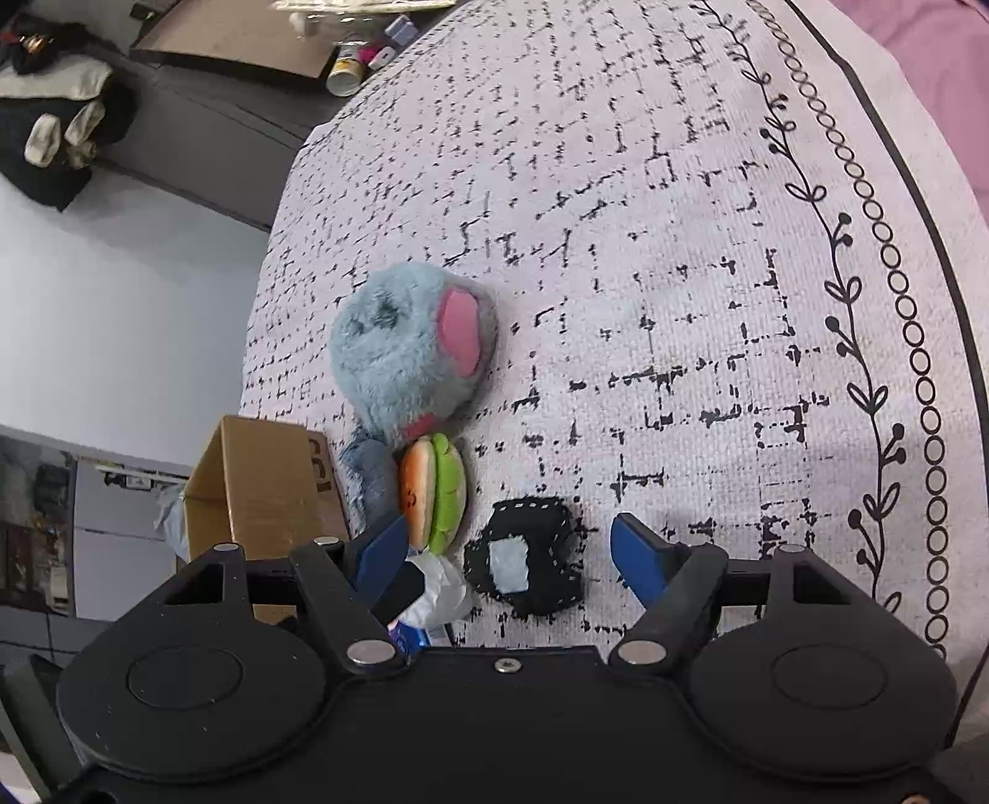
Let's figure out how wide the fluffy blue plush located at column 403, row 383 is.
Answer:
92 mm.
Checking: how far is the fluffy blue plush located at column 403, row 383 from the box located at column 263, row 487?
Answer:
155 mm.
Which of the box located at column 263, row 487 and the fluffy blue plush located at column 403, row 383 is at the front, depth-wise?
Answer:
The fluffy blue plush.
